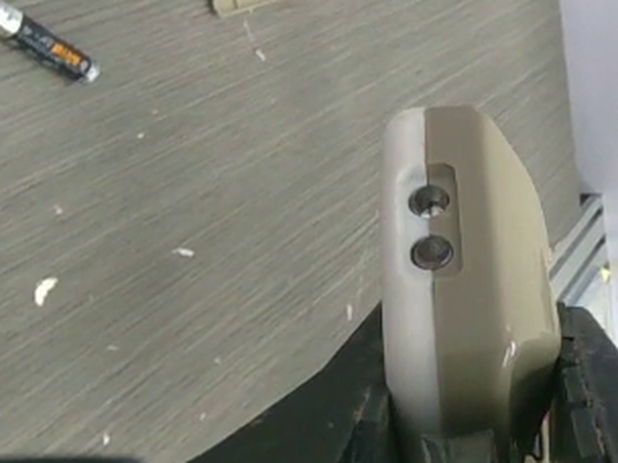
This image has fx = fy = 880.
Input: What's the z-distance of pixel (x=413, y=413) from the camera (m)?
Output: 0.106 m, roughly.
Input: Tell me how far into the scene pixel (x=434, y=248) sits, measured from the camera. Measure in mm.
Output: Roughly 109 mm from the viewpoint.
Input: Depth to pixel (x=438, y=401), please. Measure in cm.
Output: I'd say 10.4 cm.
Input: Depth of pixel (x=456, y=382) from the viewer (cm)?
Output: I'd say 10.2 cm.
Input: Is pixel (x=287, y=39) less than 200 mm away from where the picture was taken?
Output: nope
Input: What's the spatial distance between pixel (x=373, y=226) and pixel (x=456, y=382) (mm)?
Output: The distance is about 380 mm.
